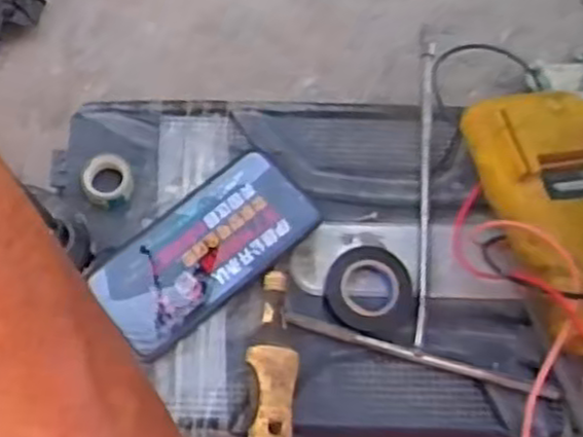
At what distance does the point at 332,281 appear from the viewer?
53.1cm

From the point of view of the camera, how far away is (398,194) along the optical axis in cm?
57.4

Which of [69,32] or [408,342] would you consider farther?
[69,32]

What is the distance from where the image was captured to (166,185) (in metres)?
0.558

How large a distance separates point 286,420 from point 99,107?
10.75 inches

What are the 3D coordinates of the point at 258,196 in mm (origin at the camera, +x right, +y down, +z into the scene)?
(-24, -15, 543)

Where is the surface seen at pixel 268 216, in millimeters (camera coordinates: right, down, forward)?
(-16, -1, 537)

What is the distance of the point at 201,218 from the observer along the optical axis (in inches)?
21.18

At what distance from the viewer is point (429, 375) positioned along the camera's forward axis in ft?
1.721

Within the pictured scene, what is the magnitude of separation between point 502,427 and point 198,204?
24.9cm

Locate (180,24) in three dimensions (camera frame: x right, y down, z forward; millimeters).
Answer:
(-160, -279, 1083)

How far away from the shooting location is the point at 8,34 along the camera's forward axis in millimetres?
1041

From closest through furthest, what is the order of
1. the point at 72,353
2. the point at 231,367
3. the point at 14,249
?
the point at 14,249 < the point at 72,353 < the point at 231,367

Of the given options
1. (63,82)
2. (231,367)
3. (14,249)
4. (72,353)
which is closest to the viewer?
(14,249)

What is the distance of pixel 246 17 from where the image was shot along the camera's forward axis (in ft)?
3.478

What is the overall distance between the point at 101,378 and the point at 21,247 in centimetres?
6.1

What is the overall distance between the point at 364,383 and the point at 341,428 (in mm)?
36

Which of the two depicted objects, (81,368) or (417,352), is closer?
(81,368)

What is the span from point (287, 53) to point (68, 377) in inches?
33.31

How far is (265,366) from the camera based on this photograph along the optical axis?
1.615 ft

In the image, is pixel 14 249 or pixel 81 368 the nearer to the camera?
pixel 14 249

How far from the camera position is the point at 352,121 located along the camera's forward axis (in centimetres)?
59.3

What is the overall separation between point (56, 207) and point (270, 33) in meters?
0.605
